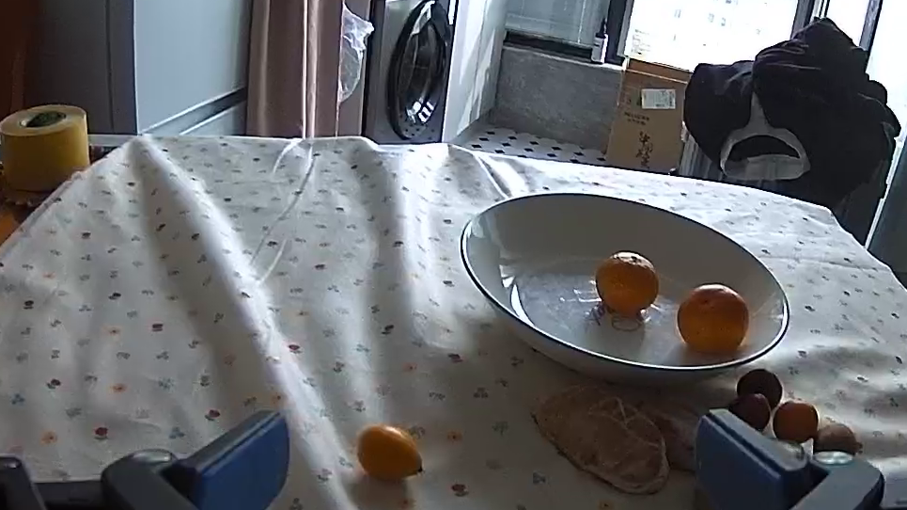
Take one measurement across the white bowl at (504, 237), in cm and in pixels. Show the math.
Actual span: about 20.1 cm
Edge pixels: (460, 259), (790, 325)
Span in pixels = sqrt((790 - 460)^2 + (325 - 259)^2) = 337 px
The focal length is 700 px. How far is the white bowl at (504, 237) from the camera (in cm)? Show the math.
Depth = focal length * actual span / span in pixels = 700 * 20.1 / 337 = 41.8 cm
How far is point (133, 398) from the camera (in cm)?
30.5
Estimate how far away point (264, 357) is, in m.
0.335
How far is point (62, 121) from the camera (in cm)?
49.2
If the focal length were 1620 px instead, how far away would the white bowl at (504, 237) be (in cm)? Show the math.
Depth = focal length * actual span / span in pixels = 1620 * 20.1 / 337 = 96.6 cm
